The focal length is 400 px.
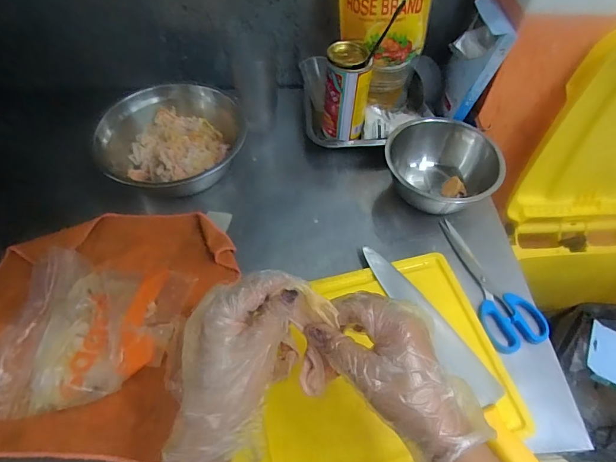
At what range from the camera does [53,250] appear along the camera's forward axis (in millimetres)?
495

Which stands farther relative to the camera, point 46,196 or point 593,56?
point 46,196

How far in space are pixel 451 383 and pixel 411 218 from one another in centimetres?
36.0

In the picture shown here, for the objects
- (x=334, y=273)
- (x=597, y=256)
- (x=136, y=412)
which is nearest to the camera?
(x=136, y=412)

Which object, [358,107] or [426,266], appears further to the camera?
[358,107]

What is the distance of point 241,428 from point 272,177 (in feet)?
1.45

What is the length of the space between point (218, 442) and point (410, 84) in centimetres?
63.7

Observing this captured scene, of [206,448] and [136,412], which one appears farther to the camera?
[136,412]

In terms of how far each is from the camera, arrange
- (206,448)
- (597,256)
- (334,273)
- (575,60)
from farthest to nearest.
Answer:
1. (597,256)
2. (575,60)
3. (334,273)
4. (206,448)

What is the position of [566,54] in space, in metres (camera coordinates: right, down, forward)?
(0.412, -0.280, 0.629)

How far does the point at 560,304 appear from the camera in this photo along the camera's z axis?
1.06 m

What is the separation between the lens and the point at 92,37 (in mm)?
668

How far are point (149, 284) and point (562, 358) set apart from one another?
2.455 ft

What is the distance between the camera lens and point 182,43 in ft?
2.30

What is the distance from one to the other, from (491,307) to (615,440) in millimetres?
387

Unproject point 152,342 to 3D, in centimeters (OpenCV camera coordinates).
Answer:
(-15.8, 11.4, 40.4)

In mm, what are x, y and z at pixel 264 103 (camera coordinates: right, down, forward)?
(-72, -213, 663)

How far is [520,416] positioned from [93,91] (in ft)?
2.69

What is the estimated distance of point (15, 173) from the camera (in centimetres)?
65.7

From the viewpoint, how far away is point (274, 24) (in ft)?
2.19

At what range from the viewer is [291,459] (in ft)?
1.35

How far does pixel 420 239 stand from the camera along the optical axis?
1.943 feet

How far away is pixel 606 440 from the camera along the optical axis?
0.65m
